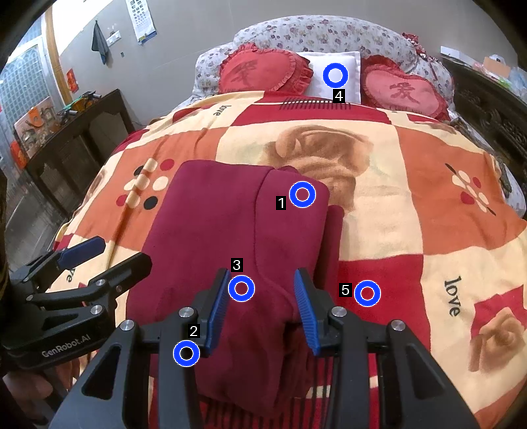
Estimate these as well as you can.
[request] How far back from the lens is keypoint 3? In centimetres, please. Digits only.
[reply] 15.0
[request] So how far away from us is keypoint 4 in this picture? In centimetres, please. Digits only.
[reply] 58.8
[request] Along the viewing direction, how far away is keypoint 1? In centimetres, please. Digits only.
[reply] 19.2
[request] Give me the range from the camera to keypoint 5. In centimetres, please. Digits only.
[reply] 17.7
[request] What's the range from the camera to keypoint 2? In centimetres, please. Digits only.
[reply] 5.4
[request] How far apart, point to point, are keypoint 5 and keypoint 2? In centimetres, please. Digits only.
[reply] 18.2
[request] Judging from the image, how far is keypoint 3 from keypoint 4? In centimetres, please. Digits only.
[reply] 80.5
